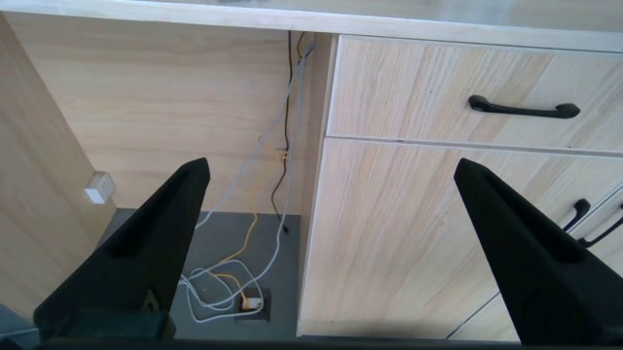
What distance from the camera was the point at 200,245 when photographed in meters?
1.183

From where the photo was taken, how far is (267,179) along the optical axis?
114.7 centimetres

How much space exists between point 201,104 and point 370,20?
0.762 metres

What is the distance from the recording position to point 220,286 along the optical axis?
109.9 cm

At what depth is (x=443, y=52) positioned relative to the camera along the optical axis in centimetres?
29.0

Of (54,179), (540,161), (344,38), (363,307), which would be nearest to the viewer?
(344,38)

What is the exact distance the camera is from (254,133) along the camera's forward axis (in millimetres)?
1000

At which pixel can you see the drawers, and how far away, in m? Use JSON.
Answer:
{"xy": [439, 87], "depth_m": 0.318}

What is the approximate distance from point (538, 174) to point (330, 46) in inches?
12.46

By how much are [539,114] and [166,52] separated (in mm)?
822

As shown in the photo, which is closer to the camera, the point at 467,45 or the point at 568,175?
the point at 467,45

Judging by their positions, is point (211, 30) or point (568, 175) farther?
point (211, 30)

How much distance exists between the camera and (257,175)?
113.6 cm

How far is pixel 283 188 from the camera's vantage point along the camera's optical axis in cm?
117.5

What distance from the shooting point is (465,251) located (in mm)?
569

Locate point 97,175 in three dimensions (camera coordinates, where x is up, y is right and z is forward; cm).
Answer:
(4.1, -74.5, 110.8)

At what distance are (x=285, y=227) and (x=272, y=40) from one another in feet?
2.270

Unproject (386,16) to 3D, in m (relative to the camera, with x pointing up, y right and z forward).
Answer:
(0.142, 0.060, 0.268)
